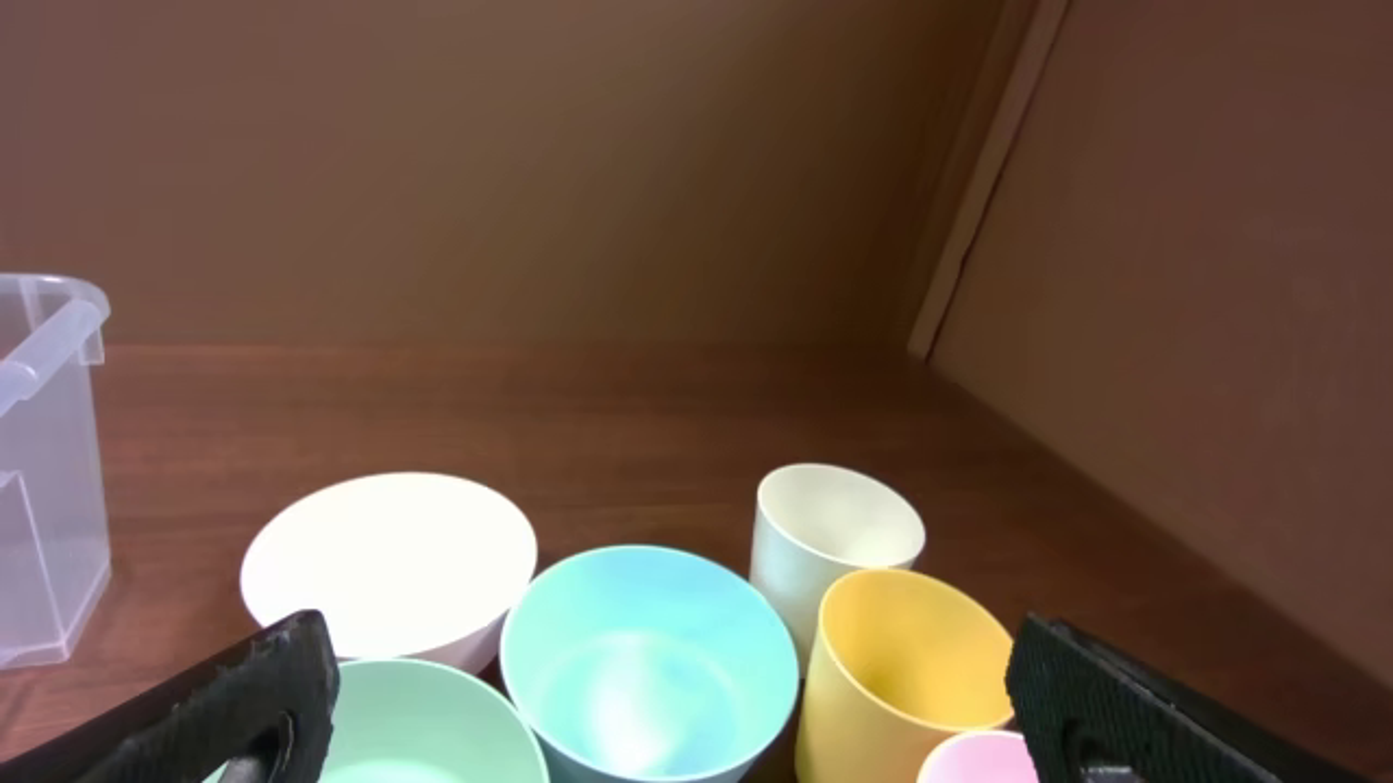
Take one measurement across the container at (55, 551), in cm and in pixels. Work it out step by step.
Real size ≈ 15.9 cm
Edge pixels: (55, 277), (55, 662)
Size in pixels = 662 − 277 = 385 px
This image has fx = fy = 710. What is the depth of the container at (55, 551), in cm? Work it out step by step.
Distance = focal length × real size ÷ size in pixels = 710 × 15.9 ÷ 385 = 29.3 cm
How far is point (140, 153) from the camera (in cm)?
47.7
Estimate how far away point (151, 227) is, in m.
0.50
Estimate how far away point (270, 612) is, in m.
0.28
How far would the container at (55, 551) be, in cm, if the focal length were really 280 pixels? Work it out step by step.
Distance = focal length × real size ÷ size in pixels = 280 × 15.9 ÷ 385 = 11.6 cm
